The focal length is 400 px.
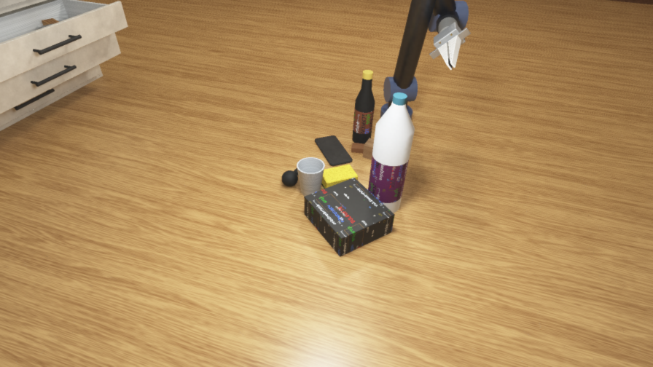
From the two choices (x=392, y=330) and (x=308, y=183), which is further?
(x=308, y=183)

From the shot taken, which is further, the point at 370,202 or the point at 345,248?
the point at 370,202

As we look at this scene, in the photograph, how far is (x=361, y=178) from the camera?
1128mm

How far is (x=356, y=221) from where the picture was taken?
0.903m

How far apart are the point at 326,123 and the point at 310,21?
1.130 meters

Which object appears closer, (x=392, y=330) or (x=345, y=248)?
(x=392, y=330)

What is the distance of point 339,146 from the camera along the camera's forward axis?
123.5cm

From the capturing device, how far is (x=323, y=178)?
107.3cm

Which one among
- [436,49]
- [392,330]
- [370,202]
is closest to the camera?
[392,330]

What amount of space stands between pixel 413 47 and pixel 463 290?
2.349ft

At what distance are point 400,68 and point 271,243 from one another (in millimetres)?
696

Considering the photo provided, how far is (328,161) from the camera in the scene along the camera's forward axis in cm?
117.6

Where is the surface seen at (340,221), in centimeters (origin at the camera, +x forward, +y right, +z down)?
(90.0, 3.2, 8.7)

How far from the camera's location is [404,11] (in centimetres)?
244.6

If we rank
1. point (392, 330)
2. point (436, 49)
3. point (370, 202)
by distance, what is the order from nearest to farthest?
point (392, 330)
point (370, 202)
point (436, 49)

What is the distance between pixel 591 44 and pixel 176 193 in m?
2.195

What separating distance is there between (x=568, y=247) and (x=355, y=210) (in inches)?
20.28

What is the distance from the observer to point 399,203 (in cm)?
101.1

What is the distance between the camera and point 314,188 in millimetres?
1033

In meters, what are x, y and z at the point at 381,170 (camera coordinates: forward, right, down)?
(0.931, 0.130, -0.032)

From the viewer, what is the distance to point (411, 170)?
3.821 ft

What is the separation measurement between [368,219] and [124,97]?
1091 millimetres

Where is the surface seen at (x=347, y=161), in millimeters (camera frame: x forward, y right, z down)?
(1176, 62, -66)
